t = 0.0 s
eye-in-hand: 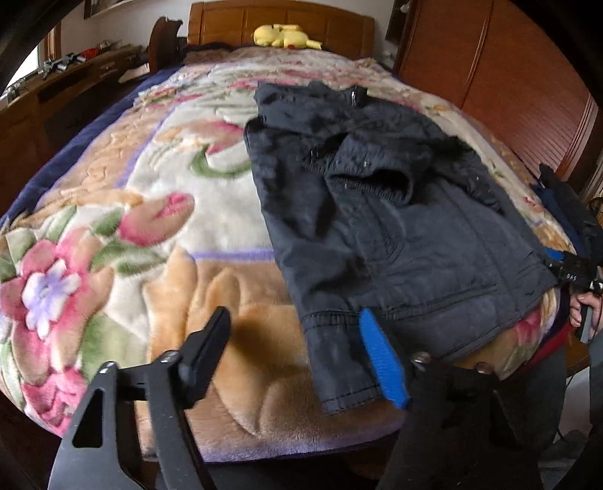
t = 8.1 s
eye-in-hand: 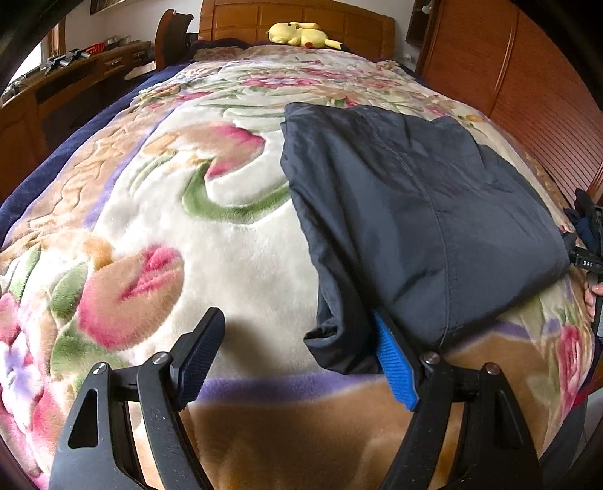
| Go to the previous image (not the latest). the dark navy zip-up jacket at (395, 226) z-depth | 0.203 meters. |
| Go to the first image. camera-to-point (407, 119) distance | 0.424 meters. |
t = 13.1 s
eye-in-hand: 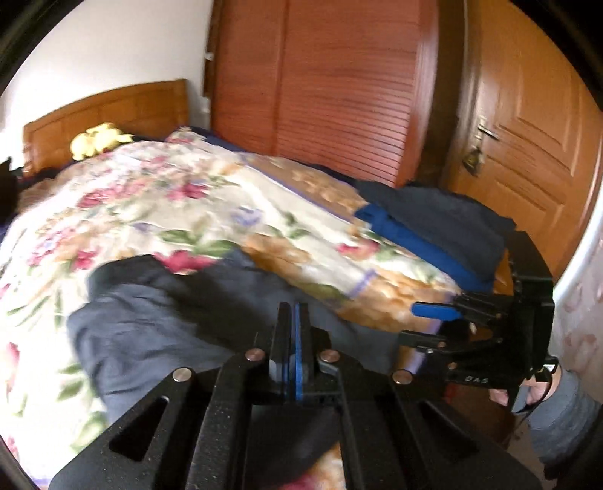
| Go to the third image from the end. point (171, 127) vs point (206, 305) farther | Point (171, 127). |
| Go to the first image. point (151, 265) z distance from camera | 0.156 meters. |
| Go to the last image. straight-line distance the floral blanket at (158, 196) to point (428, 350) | 0.776 meters. |
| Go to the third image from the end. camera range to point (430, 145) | 0.323 meters. |
